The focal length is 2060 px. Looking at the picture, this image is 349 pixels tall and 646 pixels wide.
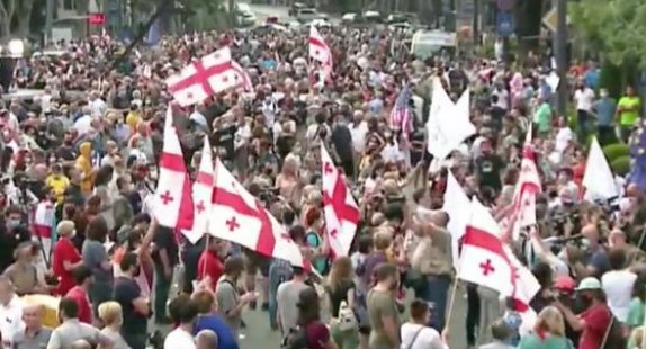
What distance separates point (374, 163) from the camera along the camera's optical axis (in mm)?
26787

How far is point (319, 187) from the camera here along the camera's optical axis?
23.4 meters

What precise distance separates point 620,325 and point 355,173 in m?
15.9

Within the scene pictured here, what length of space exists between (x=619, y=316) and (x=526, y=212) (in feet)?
9.59

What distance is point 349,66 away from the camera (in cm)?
5535

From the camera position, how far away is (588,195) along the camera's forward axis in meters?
21.7

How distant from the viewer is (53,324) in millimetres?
15162

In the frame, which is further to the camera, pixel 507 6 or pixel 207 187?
pixel 507 6

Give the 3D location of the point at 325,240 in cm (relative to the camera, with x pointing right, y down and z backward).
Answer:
(3, 63, -1979)

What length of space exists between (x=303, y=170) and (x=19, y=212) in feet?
21.5

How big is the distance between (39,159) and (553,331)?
14608 mm

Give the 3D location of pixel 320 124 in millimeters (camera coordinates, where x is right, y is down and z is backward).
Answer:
(-46, -817, -33573)

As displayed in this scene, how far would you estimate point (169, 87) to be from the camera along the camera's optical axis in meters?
33.9

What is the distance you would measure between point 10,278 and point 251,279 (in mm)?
4845

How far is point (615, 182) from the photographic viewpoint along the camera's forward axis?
2229 cm

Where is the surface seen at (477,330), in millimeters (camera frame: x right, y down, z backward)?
(1471, 1482, -19537)

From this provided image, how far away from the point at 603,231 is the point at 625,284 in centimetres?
313

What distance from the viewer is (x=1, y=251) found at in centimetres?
1934

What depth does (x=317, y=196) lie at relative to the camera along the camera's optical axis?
21.6 m

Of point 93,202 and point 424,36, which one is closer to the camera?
point 93,202

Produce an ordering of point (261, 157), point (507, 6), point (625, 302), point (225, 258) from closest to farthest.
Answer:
point (625, 302) < point (225, 258) < point (261, 157) < point (507, 6)

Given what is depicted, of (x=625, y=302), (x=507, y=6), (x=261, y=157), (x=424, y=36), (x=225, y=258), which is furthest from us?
(x=424, y=36)
